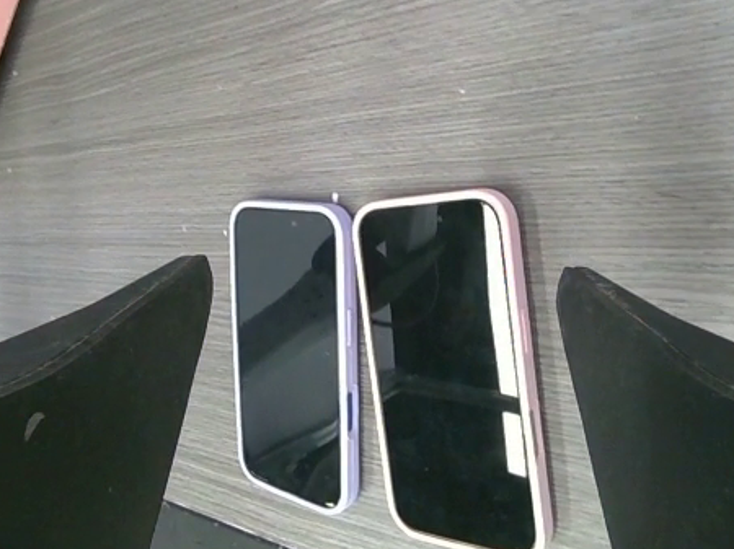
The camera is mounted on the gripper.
If you measured the phone at pixel 294,282 with a tape, what would you get along its longest side?
15.1 centimeters

